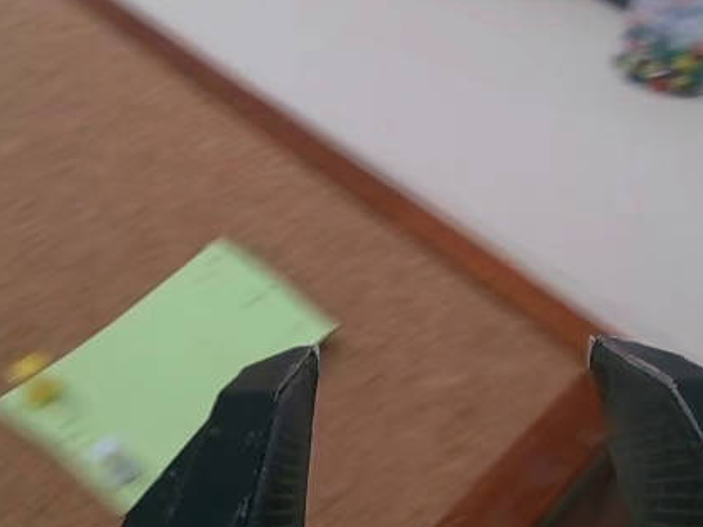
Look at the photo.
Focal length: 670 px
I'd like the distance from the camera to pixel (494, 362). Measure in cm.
Looks like 20.4 cm.
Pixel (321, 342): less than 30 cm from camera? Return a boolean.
True
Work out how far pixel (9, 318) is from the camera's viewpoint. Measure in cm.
The camera is 20.3 cm from pixel (9, 318).
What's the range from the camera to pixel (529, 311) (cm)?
It's about 22.0 cm away.
